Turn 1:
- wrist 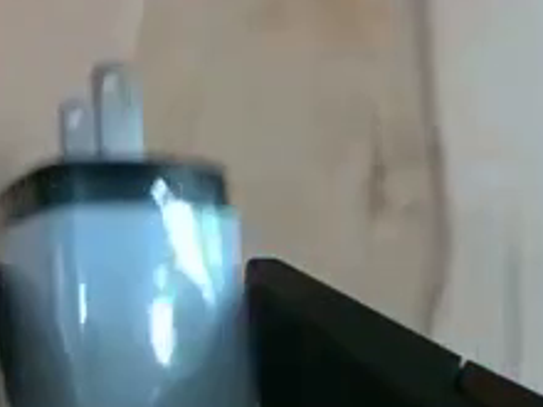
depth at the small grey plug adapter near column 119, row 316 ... 10 centimetres
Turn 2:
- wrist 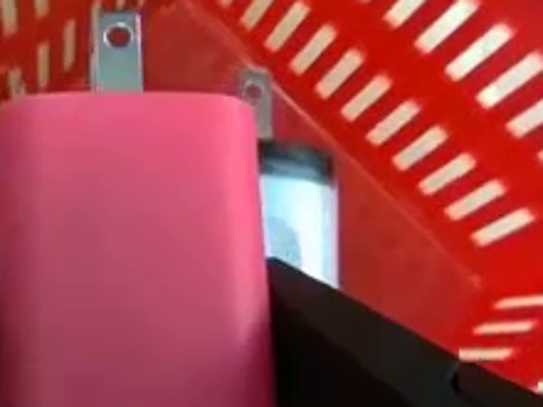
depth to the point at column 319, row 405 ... 9 centimetres
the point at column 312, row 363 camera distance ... 9 centimetres
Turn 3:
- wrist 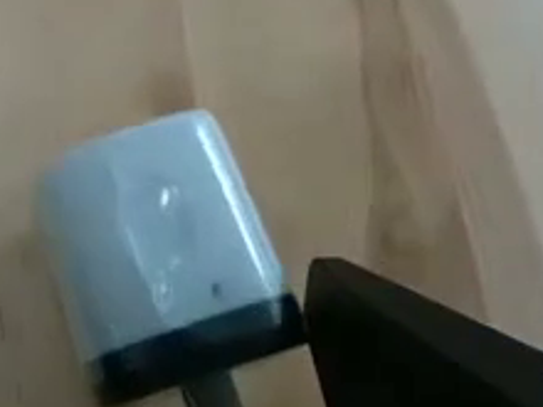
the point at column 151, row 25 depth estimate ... 15 centimetres
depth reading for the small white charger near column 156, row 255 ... 11 centimetres
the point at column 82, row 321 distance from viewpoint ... 11 centimetres
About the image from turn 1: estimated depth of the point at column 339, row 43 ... 17 centimetres
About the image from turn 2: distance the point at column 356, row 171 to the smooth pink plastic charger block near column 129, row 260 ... 9 centimetres
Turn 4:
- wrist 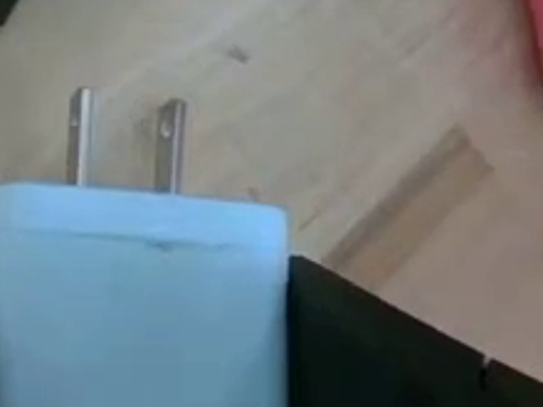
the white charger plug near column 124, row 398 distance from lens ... 9 centimetres
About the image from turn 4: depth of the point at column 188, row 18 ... 13 centimetres
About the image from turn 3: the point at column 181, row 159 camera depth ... 11 centimetres
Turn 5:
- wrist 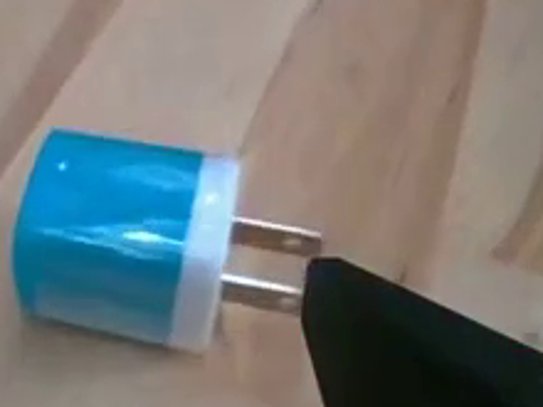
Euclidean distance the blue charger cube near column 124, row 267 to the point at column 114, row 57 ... 8 centimetres
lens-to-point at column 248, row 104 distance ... 19 centimetres
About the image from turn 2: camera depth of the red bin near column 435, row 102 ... 16 centimetres
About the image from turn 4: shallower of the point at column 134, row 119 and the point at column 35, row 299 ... The point at column 35, row 299
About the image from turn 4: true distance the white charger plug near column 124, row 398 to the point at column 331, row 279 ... 3 centimetres
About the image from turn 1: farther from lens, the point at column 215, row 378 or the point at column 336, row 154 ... The point at column 336, row 154
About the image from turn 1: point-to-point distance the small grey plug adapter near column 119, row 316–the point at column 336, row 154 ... 7 centimetres
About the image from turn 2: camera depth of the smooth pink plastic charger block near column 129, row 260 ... 9 centimetres
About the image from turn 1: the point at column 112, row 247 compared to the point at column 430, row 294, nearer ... The point at column 112, row 247
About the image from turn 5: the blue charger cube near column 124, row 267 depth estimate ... 13 centimetres
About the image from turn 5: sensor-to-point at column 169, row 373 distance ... 14 centimetres
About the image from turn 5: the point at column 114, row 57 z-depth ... 19 centimetres
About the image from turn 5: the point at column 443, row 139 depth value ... 19 centimetres
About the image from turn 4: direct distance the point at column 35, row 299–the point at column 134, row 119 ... 4 centimetres
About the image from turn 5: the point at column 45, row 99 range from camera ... 18 centimetres
